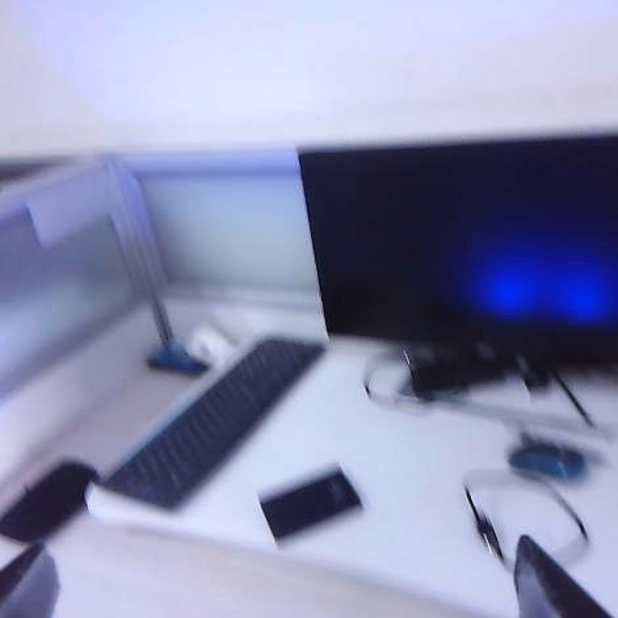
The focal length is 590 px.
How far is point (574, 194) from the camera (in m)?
0.729
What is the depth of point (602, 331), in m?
0.794
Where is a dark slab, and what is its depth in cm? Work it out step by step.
Pixel: (310, 503)
Edge pixels: (266, 522), (353, 487)
Size in the image = √((353 - 266)² + (522 - 487)²) = 94 px
Real size ≈ 11.9 cm
Distance = focal length · real size / size in the image = 590 · 11.9 / 94 = 74.7 cm
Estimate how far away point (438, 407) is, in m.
0.931
